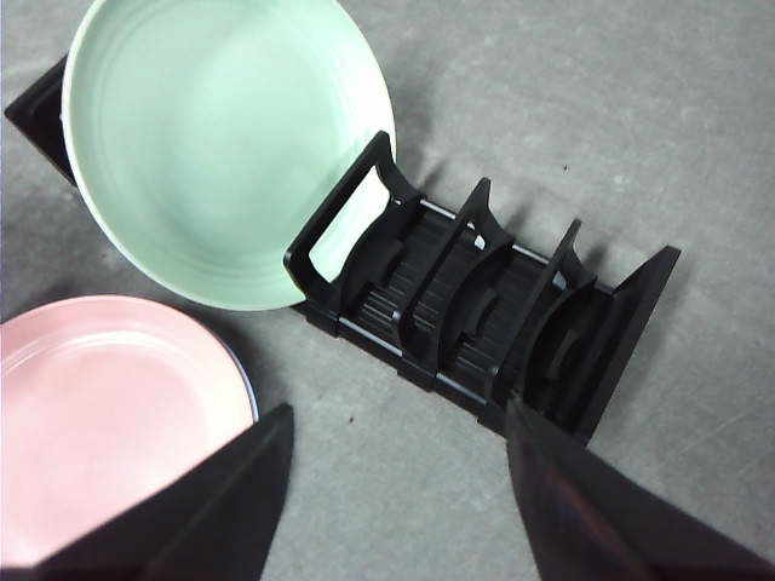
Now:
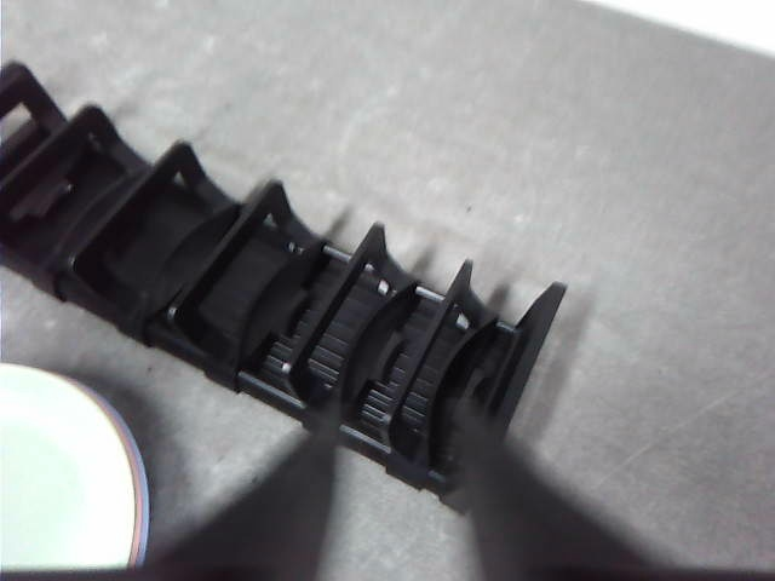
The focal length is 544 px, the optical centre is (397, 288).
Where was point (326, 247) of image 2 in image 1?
[422, 201]
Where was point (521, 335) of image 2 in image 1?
[625, 299]
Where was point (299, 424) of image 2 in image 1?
[393, 370]
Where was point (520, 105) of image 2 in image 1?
[622, 60]
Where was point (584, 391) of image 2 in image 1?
[678, 357]
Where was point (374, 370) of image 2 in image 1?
[468, 325]
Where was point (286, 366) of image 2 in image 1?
[396, 315]
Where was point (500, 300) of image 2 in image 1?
[596, 262]
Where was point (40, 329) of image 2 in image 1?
hidden
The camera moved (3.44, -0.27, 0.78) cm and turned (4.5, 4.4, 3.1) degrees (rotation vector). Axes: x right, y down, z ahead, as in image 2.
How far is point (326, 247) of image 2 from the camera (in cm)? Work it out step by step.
Match in image 1: (422, 201)
Lens distortion: small
Corrected for the turn = (422, 201) rotated by (-4.5, -4.4, -3.1) degrees = (377, 244)
Parallax in x = 377 − 326 = 51 px
Pixels from centre = 377 − 397 = -20 px
Depth = (focal length × move right − pixels from centre × move ahead) ÷ parallax = (544 × 3.44 − (-20) × 0.78) ÷ 51 = (1871.36 − (-15.6)) ÷ 51 = 1886.96 ÷ 51 = 37.0 cm
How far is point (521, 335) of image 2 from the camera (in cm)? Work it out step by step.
Match in image 1: (625, 299)
Lens distortion: small
Corrected for the turn = (625, 299) rotated by (-4.5, -4.4, -3.1) degrees = (579, 330)
Parallax in x = 579 − 521 = 58 px
Pixels from centre = 579 − 397 = 182 px
Depth = (focal length × move right − pixels from centre × move ahead) ÷ parallax = (544 × 3.44 − 182 × 0.78) ÷ 58 = (1871.36 − 141.96) ÷ 58 = 1729.4 ÷ 58 = 29.8 cm
